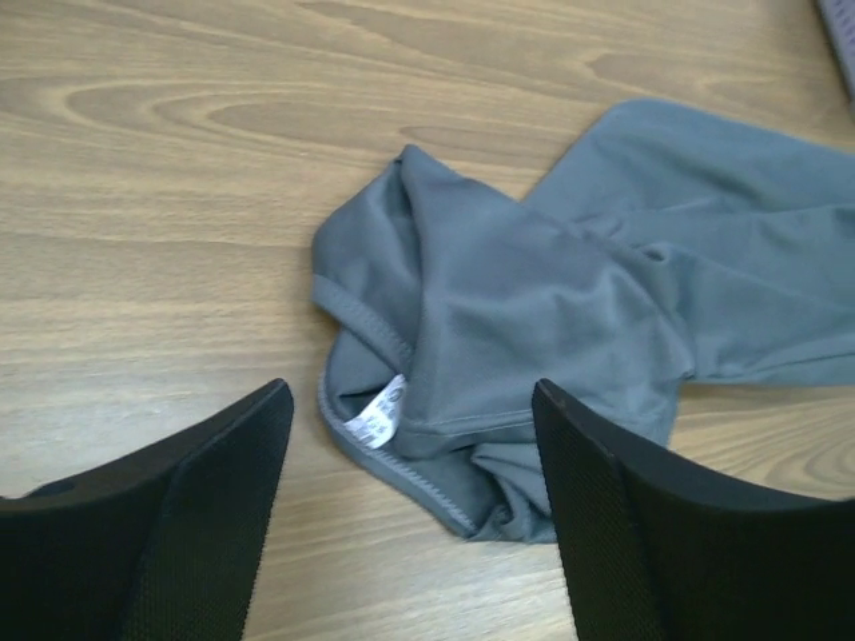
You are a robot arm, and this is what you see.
Which way, and how far, should the hand shift sideways to be centered on the cloth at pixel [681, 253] in cm? A rough figure will do. Answer in a sentence.

To be in line with the cloth, the fingertips should slide 14 centimeters right.

if the hand moves 8 centimeters straight ahead, does it still fall short of the cloth

Yes

